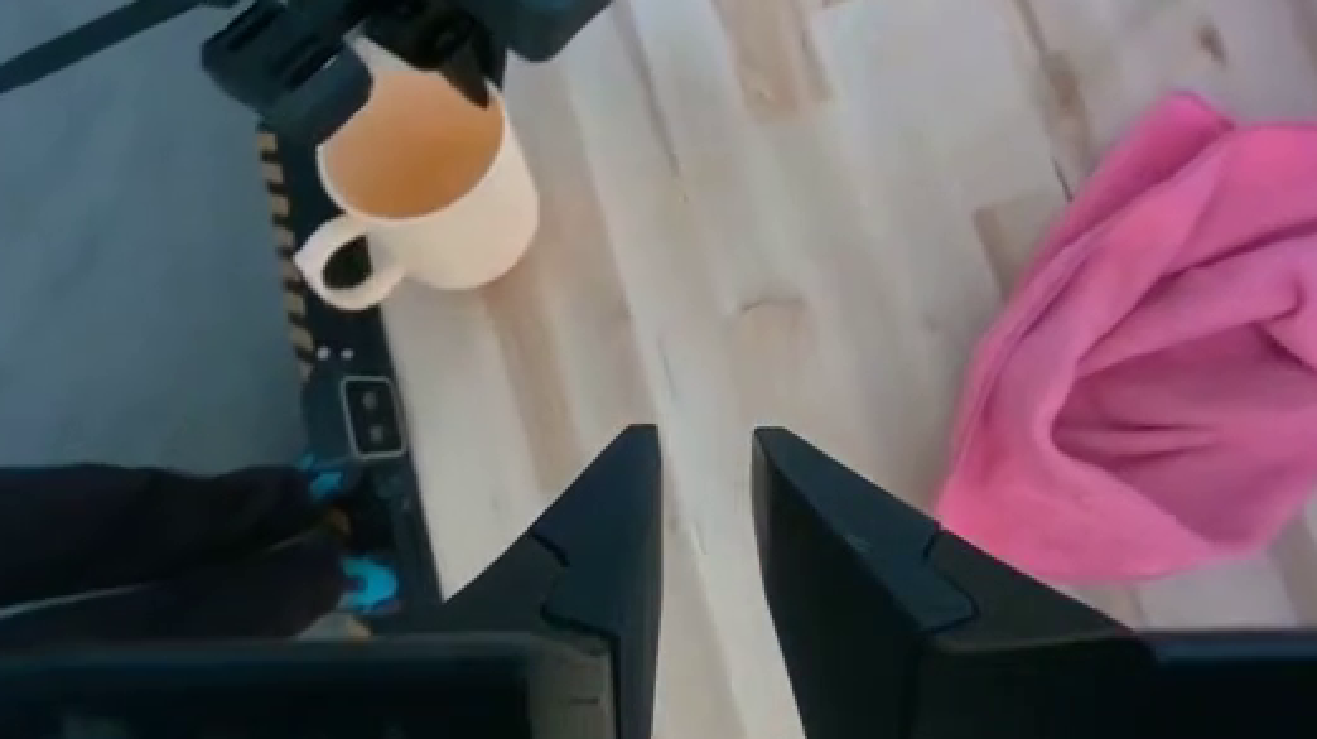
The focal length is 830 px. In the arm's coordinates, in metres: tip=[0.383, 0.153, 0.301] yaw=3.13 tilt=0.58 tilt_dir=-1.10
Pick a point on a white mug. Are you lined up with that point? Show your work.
White mug: pixel (425, 167)
Going straight down, the gripper lands at: (851, 445)
Gap right in the picture ≈ -0.207 m
Gap up in the picture ≈ 0.140 m
Picture right, in the arm's axes = (cos(yaw), sin(yaw)) = (cos(3.13), sin(3.13)) = (-1.000, 0.012)
Picture up, in the arm's axes = (-sin(yaw), cos(yaw)) = (-0.012, -1.000)
Move = gap right × picture right + gap up × picture up = -0.207 × (-1.000, 0.012) + 0.140 × (-0.012, -1.000) = (0.205, -0.142) m
Goal = tip + move = (0.383, 0.153) + (0.205, -0.142) = (0.588, 0.011) m
Distance to move = √(0.205² + (-0.142)²) = 0.249 m
Lined up (within 0.02 m)? 0.249 ≥ 0.02, so no
